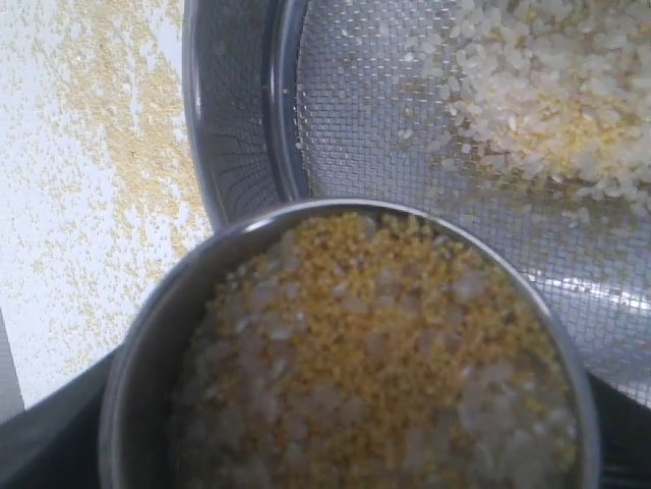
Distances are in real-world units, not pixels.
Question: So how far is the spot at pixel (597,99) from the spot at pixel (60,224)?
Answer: 13.3 inches

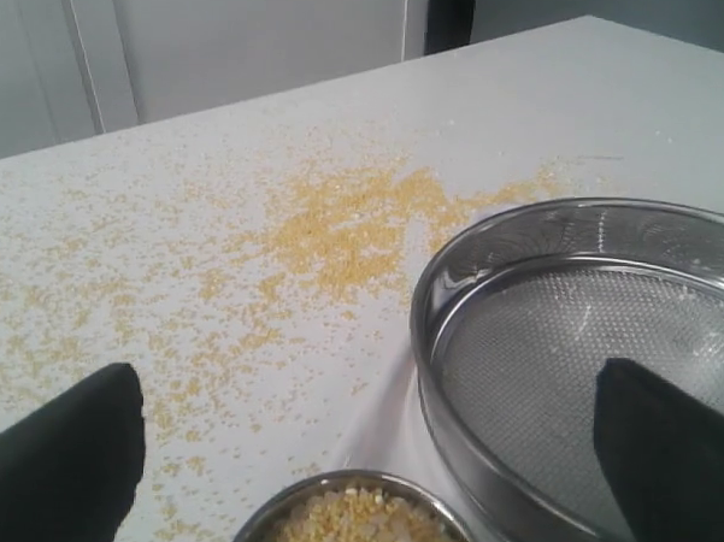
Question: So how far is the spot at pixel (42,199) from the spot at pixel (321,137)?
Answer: 8.5 inches

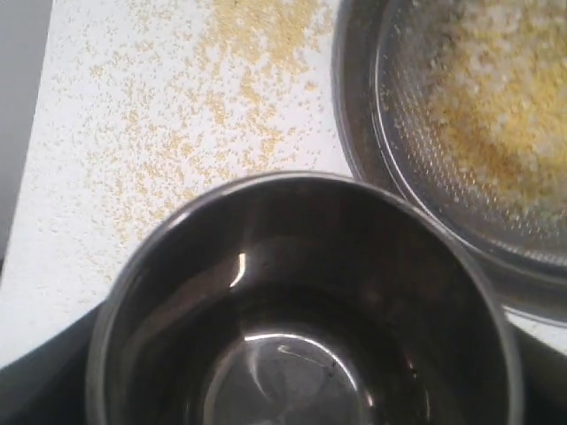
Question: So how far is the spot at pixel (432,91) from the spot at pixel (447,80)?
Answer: 0.4 inches

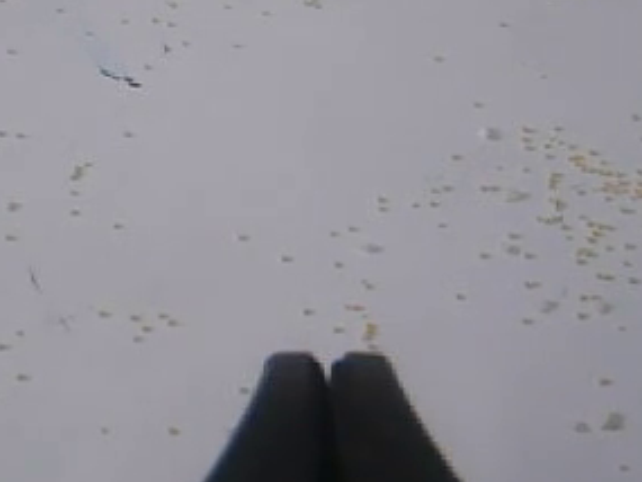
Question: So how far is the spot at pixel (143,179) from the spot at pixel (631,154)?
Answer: 5.0 inches

